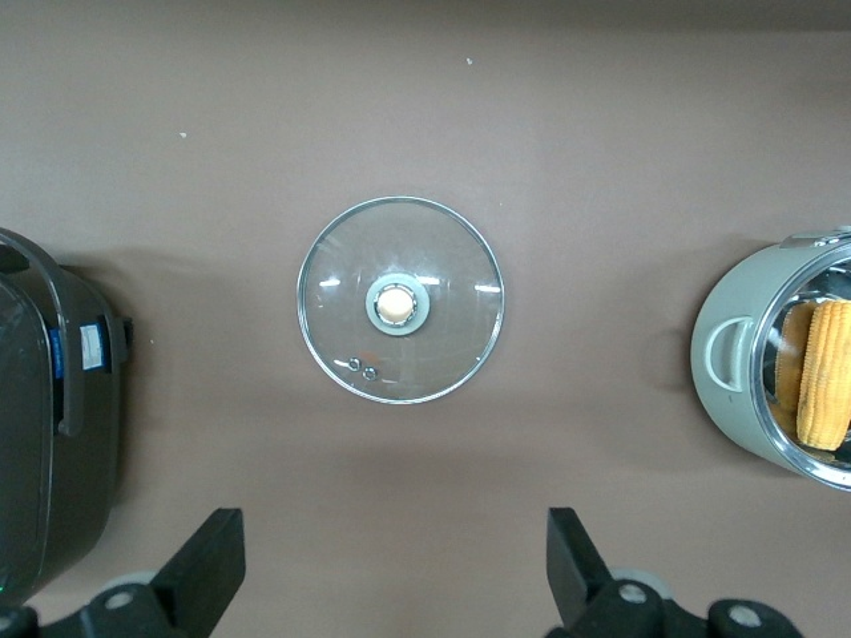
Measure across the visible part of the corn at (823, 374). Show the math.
True size ≈ 14.7 cm
Edges: (823, 303), (823, 448)
Apparent size = 448 − 303 = 145 px
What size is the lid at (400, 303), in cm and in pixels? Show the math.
True size ≈ 23.8 cm
Edges: (400, 197), (400, 402)
Apparent size = 402 − 197 = 205 px
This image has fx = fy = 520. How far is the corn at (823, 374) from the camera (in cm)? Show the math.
Depth = focal length × true size / apparent size = 520 × 14.7 / 145 = 52.7 cm
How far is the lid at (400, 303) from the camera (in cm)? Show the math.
Depth = focal length × true size / apparent size = 520 × 23.8 / 205 = 60.4 cm
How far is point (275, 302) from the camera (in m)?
0.60
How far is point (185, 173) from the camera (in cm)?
59.4
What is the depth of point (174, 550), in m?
0.63
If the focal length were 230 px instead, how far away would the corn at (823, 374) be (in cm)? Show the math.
Depth = focal length × true size / apparent size = 230 × 14.7 / 145 = 23.3 cm
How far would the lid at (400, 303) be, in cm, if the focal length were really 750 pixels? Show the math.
Depth = focal length × true size / apparent size = 750 × 23.8 / 205 = 87.1 cm
